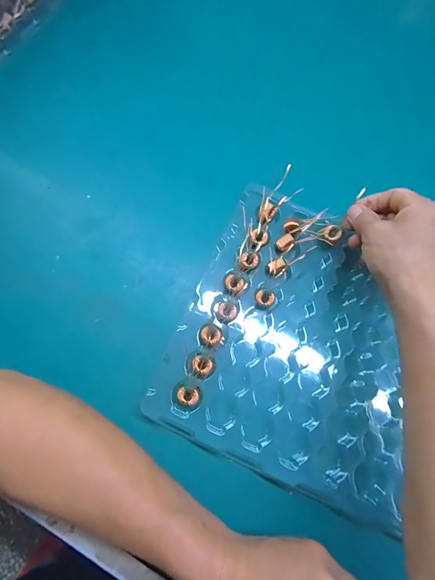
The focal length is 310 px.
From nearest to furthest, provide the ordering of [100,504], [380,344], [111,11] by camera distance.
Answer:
[100,504] < [380,344] < [111,11]

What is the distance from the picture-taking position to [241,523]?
0.300 meters

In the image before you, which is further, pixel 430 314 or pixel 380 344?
pixel 380 344

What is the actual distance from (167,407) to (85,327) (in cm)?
12.5

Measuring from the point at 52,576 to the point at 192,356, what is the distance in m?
0.350

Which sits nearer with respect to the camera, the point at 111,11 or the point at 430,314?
the point at 430,314

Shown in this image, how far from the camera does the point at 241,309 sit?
33.3cm

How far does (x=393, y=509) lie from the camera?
0.883 ft

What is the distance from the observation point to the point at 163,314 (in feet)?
1.124

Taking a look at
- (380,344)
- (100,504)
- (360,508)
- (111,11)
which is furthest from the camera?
(111,11)

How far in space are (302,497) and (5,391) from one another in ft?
0.922

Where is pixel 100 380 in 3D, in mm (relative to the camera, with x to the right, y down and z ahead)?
(-121, 94, 319)

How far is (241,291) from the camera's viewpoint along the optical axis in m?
0.338

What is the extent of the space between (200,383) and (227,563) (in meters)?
0.137

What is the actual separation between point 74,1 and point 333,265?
565 mm

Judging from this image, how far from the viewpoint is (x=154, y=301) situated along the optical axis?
347 mm

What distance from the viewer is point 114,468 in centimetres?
23.9

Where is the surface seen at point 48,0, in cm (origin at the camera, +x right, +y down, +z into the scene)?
(-25.5, -43.6, 46.5)

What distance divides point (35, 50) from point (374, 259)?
551 mm

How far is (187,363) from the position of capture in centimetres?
31.0

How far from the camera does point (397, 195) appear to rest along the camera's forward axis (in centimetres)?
30.8

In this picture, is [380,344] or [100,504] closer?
[100,504]

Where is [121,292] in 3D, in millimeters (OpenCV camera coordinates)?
(-109, 3, 349)
